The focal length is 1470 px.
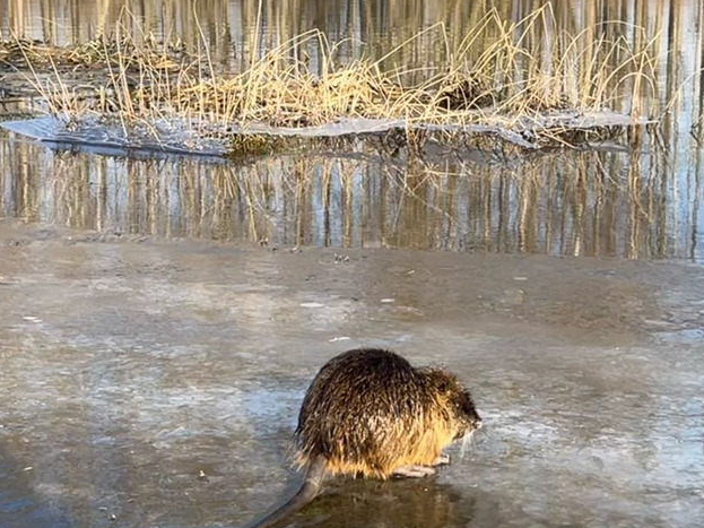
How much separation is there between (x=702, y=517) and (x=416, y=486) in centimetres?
98

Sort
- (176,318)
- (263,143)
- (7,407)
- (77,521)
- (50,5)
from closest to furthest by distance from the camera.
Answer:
(77,521), (7,407), (176,318), (263,143), (50,5)

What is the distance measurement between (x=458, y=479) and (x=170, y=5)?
2027 centimetres

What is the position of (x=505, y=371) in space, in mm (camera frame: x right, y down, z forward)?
(656, 458, 6235)

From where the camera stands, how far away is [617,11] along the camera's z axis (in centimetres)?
2191

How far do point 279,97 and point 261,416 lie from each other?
803 cm

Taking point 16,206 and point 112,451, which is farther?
point 16,206

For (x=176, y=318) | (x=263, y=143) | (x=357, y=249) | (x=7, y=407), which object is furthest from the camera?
(x=263, y=143)

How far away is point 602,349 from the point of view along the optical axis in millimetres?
6562

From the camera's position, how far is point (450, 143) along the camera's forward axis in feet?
43.1

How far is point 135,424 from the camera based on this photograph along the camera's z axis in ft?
18.4

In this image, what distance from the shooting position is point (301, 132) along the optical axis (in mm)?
13081

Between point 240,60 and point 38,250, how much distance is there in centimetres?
968

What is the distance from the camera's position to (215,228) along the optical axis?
967 centimetres

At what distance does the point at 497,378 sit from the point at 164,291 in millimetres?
2120

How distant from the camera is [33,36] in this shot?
2047cm

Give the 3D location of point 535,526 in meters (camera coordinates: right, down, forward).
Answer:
(0.60, 0.85, 4.75)

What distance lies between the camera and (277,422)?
5638 millimetres

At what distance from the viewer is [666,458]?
531 centimetres

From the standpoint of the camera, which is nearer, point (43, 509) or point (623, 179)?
point (43, 509)

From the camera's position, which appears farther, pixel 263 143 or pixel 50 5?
pixel 50 5

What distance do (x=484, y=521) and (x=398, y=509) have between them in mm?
315

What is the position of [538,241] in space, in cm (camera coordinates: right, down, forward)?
(118, -14, 929)
